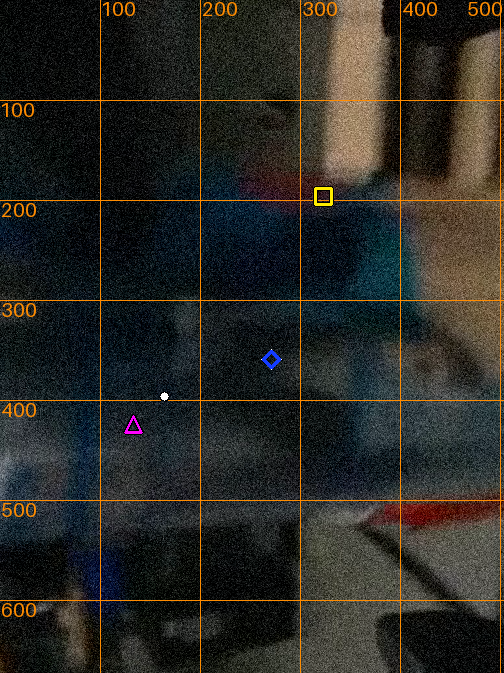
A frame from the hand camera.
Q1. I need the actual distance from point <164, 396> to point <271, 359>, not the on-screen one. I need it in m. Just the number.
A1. 0.014

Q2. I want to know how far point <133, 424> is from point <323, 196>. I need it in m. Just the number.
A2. 0.040

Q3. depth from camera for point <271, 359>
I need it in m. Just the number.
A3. 0.103

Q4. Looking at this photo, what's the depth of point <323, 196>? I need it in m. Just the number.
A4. 0.113

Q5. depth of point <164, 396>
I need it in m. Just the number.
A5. 0.100

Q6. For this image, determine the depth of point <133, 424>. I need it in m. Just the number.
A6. 0.099

